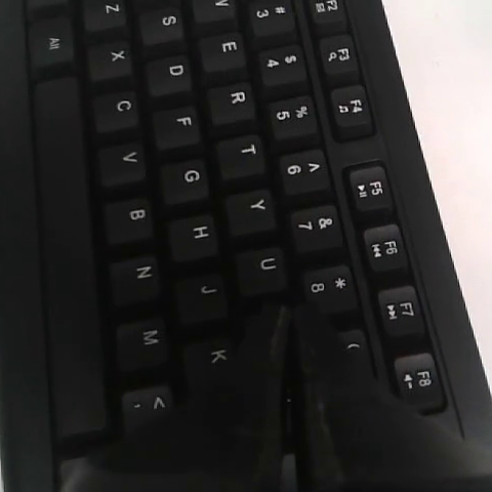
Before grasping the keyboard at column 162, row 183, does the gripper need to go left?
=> Yes.
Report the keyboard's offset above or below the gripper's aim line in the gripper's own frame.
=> Up 0.030 m.
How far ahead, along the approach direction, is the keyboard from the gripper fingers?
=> 0.054 m.
